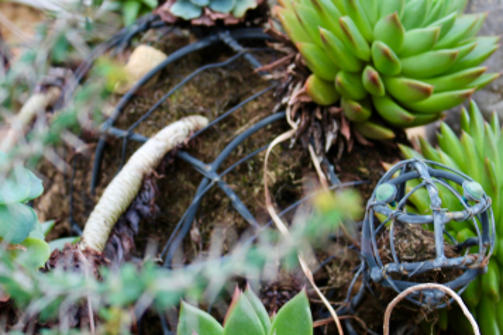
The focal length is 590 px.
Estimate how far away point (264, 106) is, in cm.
48.4
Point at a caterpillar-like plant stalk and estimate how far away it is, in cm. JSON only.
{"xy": [134, 180], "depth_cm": 42.2}
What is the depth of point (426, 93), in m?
0.401
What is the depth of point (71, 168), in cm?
51.9
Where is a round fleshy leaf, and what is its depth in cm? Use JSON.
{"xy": [11, 221], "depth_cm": 32.7}
